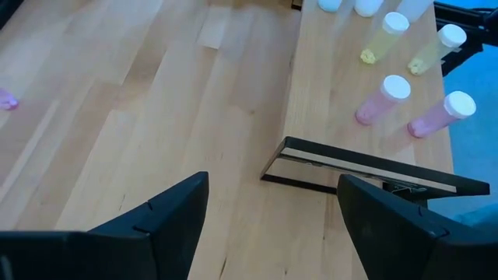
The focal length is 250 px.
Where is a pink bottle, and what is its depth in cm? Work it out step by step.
Pixel: (391, 94)
Edges: (361, 123), (405, 79)
Span in the image = √((405 - 361)² + (123 - 79)²) = 62 px
Physical span ≈ 6.3 cm
Depth = focal length × physical span / span in the image = 250 × 6.3 / 62 = 25.4 cm
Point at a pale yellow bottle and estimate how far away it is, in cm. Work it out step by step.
Pixel: (390, 32)
Edges: (376, 32), (391, 45)
Span in the image = √((391 - 376)² + (45 - 32)²) = 20 px
Physical span ≈ 2.3 cm
Depth = focal length × physical span / span in the image = 250 × 2.3 / 20 = 28.8 cm
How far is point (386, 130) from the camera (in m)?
0.29
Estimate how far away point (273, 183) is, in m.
0.40
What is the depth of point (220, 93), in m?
0.45
